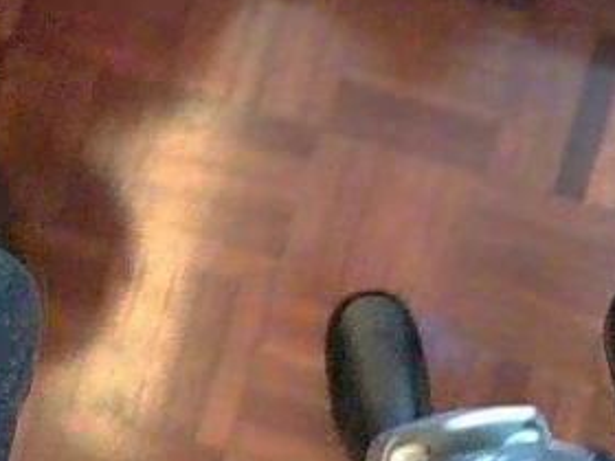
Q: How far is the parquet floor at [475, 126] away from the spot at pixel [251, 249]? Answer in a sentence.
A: A string stretched from the parquet floor at [475, 126] to the spot at pixel [251, 249] would measure 19.2 cm.
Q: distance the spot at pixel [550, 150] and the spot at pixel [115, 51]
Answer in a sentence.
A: Measured in 3D, the distance from the spot at pixel [550, 150] to the spot at pixel [115, 51] is 34.0 cm.
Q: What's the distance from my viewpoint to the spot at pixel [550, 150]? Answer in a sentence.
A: The estimated depth of the spot at pixel [550, 150] from the camera is 67.0 cm.
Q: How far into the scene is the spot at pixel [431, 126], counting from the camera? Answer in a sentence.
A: The camera is separated from the spot at pixel [431, 126] by 67.2 cm.
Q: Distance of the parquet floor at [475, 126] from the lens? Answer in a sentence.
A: The photo places the parquet floor at [475, 126] at a depth of 67.2 cm.
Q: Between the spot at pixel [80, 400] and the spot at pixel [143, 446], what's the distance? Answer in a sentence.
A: The real-world distance between the spot at pixel [80, 400] and the spot at pixel [143, 446] is approximately 6.1 cm.
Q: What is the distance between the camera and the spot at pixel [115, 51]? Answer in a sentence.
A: Seen from the camera, the spot at pixel [115, 51] lies at a depth of 68.1 cm.
